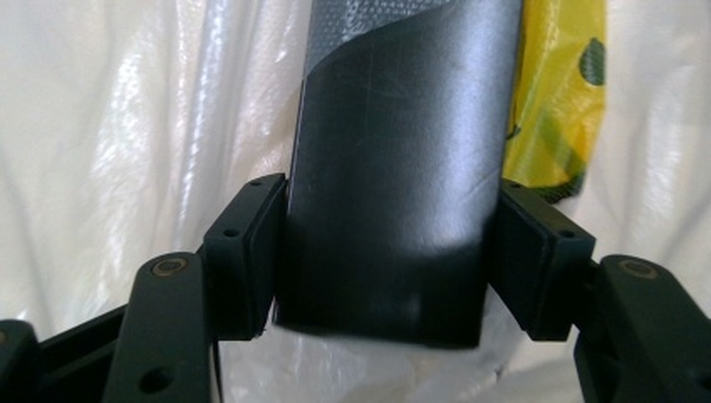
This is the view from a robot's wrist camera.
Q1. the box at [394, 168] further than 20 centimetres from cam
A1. No

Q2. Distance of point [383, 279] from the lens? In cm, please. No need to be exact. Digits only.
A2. 9

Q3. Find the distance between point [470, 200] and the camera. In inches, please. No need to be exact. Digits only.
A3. 4

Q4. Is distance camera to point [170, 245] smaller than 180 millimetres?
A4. Yes

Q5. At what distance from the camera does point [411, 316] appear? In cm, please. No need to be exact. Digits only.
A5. 9

